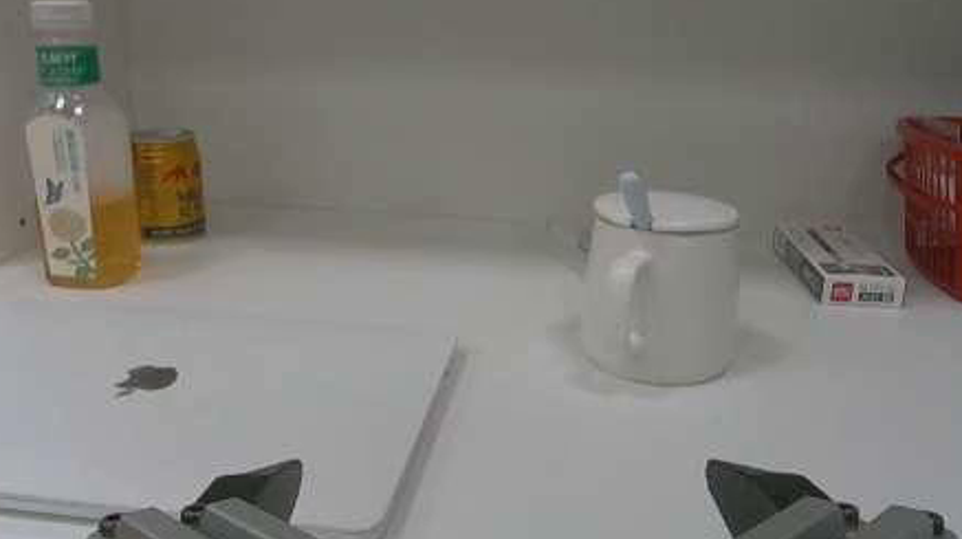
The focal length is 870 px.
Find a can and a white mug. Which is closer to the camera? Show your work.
Can: at (166, 183), depth: about 71.8 cm
White mug: at (657, 284), depth: about 47.7 cm
Depths: 47.7 < 71.8
Answer: white mug
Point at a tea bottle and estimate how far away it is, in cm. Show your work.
Position in the image: (78, 146)
Edge pixels: (63, 0), (94, 286)
Size in pixels = sqrt((94 - 63)^2 + (286 - 0)^2) = 288 px
Physical size: about 20.0 cm
Distance from the camera = focal length * physical size / size in pixels = 870 * 20.0 / 288 = 60.4 cm
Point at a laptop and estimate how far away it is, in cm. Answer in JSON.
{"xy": [115, 410], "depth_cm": 43.4}
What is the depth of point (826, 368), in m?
0.520
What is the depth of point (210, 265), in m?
0.689
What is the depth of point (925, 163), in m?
0.649
